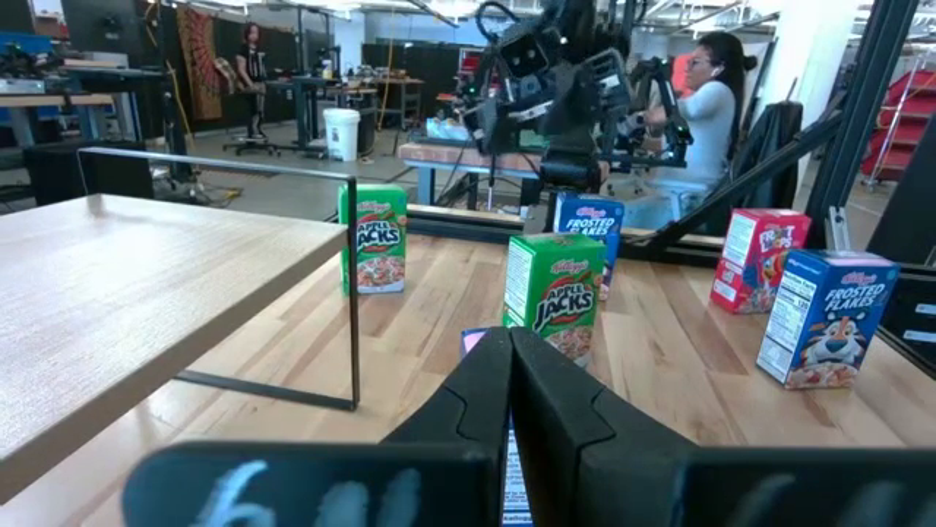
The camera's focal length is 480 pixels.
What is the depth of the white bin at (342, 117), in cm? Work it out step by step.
Real size ≈ 50.0 cm
Edges: (341, 109), (341, 158)
Apparent size = 158 − 109 = 49 px
Distance = focal length × real size ÷ apparent size = 480 × 50.0 ÷ 49 = 489.8 cm
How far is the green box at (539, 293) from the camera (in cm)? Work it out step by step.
Real size ≈ 8.1 cm
Edges: (504, 289), (596, 302)
Apparent size = √((596 − 504)² + (302 − 289)²) = 93 px
Distance = focal length × real size ÷ apparent size = 480 × 8.1 ÷ 93 = 41.8 cm
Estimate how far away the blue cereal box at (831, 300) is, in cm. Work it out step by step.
Real size ≈ 12.6 cm
Edges: (803, 387), (848, 252)
Apparent size = √((848 − 803)² + (387 − 252)²) = 142 px
Distance = focal length × real size ÷ apparent size = 480 × 12.6 ÷ 142 = 42.6 cm
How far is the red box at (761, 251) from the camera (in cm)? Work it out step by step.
Real size ≈ 12.7 cm
Edges: (743, 312), (774, 210)
Apparent size = √((774 − 743)² + (312 − 210)²) = 107 px
Distance = focal length × real size ÷ apparent size = 480 × 12.7 ÷ 107 = 57.0 cm
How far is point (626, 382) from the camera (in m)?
0.425
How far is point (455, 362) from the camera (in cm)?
43.8
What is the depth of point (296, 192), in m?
4.425
